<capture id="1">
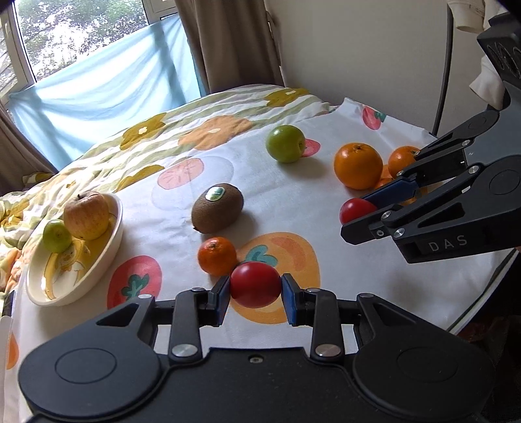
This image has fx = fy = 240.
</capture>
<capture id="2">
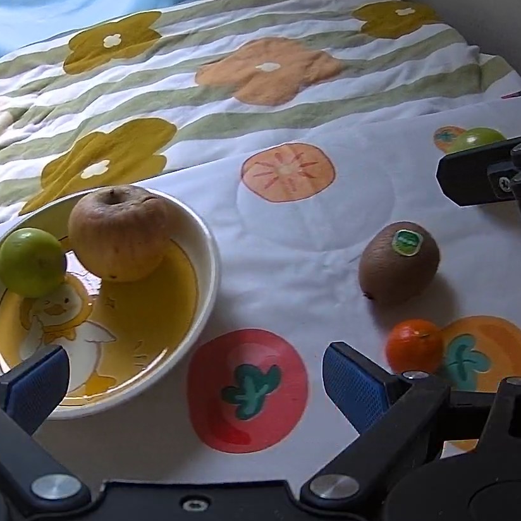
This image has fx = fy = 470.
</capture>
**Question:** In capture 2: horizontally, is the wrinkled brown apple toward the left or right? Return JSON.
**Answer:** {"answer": "left"}

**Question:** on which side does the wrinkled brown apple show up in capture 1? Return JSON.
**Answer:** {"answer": "left"}

